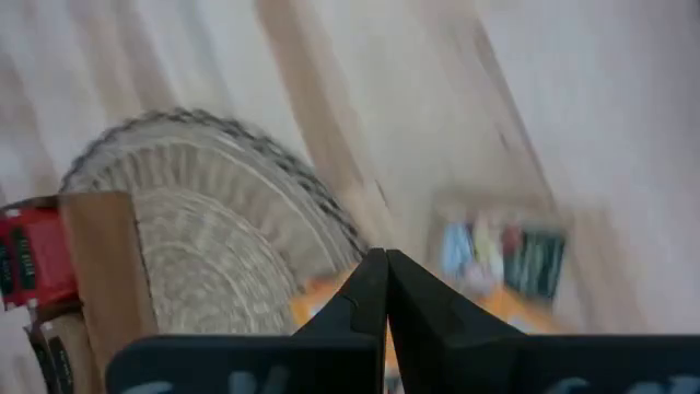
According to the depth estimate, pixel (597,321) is 194 mm from the camera.
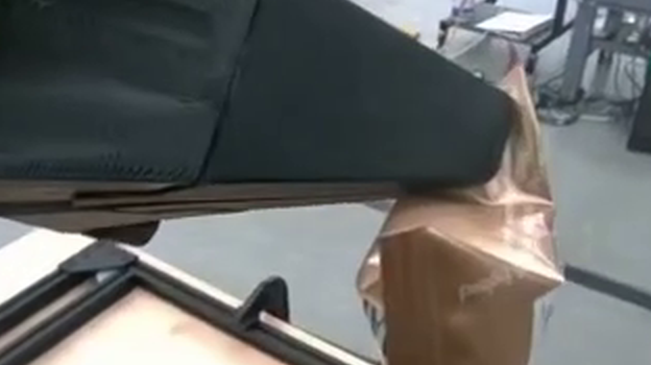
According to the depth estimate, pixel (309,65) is 86 mm from the camera.
